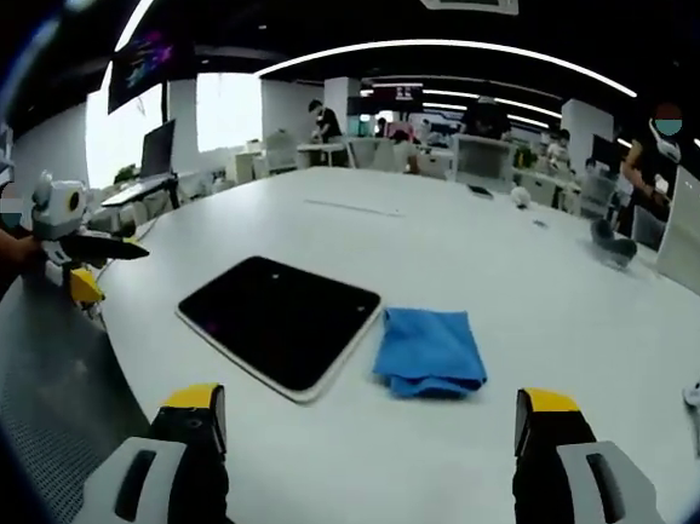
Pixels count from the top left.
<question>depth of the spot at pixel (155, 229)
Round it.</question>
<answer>about 23 in</answer>
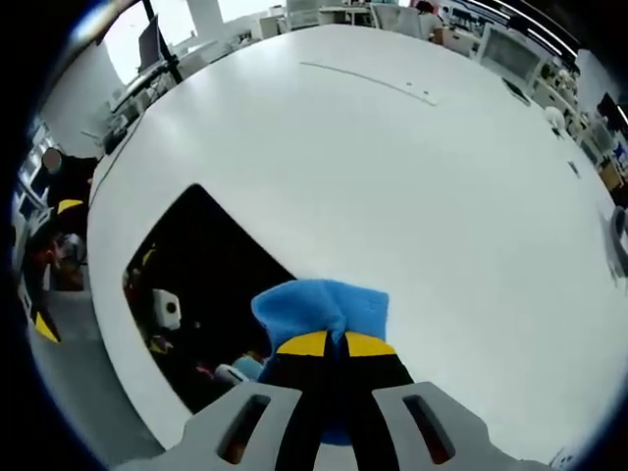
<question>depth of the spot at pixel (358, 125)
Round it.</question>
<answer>about 8 in</answer>
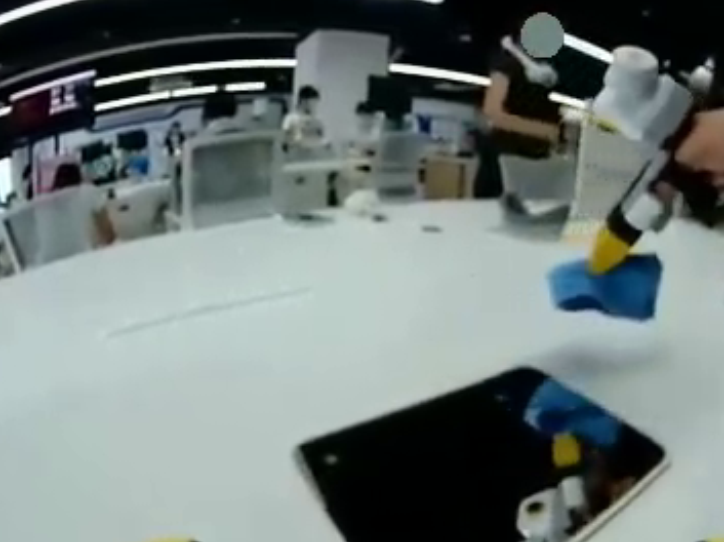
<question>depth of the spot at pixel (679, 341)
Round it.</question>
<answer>about 17 in</answer>
